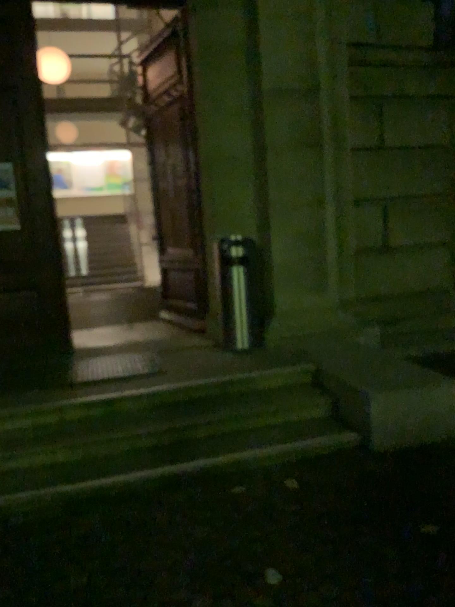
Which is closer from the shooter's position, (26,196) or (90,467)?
(90,467)

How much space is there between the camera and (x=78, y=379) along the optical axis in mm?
4047

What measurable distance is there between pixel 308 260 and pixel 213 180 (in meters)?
1.17

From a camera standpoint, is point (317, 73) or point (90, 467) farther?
point (317, 73)

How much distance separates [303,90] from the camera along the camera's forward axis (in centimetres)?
466

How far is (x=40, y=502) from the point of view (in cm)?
295

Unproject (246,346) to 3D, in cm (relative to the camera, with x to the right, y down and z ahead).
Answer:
(18, 44, 461)

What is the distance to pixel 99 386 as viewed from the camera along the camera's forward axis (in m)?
3.90

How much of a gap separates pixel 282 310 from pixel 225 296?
1.94 ft

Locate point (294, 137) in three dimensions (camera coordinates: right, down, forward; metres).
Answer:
(0.61, -1.45, 4.68)

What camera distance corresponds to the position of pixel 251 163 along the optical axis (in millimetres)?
4926

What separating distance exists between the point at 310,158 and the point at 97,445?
10.2ft

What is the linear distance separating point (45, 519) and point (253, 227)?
10.3 feet

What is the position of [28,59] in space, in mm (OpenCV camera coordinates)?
(-1839, -2204, 4777)

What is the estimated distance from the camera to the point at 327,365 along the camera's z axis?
401 cm

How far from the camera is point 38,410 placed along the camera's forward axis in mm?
3572

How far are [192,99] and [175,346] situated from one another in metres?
2.28

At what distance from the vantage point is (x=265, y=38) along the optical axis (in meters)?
4.57

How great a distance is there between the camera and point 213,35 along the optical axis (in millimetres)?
4695

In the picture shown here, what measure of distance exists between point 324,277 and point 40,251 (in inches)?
109
